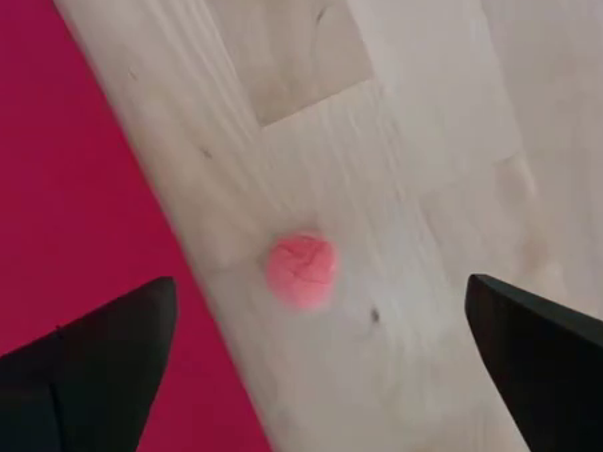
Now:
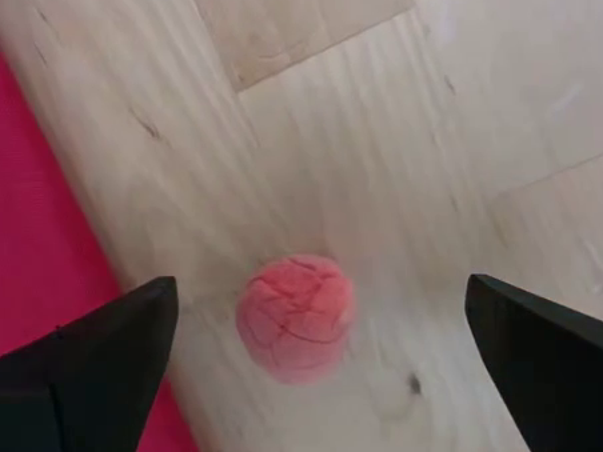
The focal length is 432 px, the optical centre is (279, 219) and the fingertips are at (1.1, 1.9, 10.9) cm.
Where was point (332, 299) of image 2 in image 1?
[325, 256]
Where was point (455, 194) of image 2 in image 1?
[400, 193]
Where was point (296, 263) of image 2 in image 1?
[302, 236]
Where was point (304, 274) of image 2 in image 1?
[307, 242]
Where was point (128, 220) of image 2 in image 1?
[187, 210]
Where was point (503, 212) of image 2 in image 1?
[429, 204]
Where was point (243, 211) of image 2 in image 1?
[263, 204]
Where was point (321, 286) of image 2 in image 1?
[318, 249]
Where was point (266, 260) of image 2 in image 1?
[278, 234]
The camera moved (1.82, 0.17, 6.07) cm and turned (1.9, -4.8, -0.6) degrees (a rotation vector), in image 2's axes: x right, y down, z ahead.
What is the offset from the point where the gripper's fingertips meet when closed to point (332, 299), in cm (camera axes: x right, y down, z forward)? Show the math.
In image 1: (325, 256)
Lens distortion: small
Corrected for the turn = (325, 256) rotated by (-1.9, 4.8, 0.6) degrees = (362, 272)
Shift in x = 362 − 332 = 30 px
Pixels from centre = 362 − 279 = 83 px
Depth = (focal length × move right − pixels from centre × move ahead) / shift = (432 × 1.82 − 83 × 6.07) / 30 = (786.24 − 503.81) / 30 = 282.43 / 30 = 9.4 cm
Right of the camera = (x − centre x) × depth / focal length = (332 − 279) × 9.4 / 432 = 1.2 cm
Down from the camera = (y − centre y) × depth / focal length = (299 − 219) × 9.4 / 432 = 1.7 cm
Offset = (right, down, depth) − fingertips = (1.2, 1.7, 9.4) − (1.1, 1.9, 10.9) = (0.1, -0.2, -1.5) cm
Is that point where the fingertips would close? yes
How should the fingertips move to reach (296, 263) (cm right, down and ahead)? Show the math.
In image 1: (302, 236)
Lens distortion: small
Corrected for the turn = (302, 236) rotated by (-1.9, 4.8, 0.6) degrees = (338, 251)
Shift in x = 338 − 296 = 42 px
Pixels from centre = 338 − 279 = 59 px
Depth = (focal length × move right − pixels from centre × move ahead) / shift = (432 × 1.82 − 59 × 6.07) / 42 = (786.24 − 358.13) / 42 = 428.11 / 42 = 10.2 cm
Right of the camera = (x − centre x) × depth / focal length = (296 − 279) × 10.2 / 432 = 0.4 cm
Down from the camera = (y − centre y) × depth / focal length = (263 − 219) × 10.2 / 432 = 1.0 cm
Offset = (right, down, depth) − fingertips = (0.4, 1.0, 10.2) − (1.1, 1.9, 10.9) = (-0.7, -0.9, -0.7) cm
Is that point where the fingertips would close? maybe
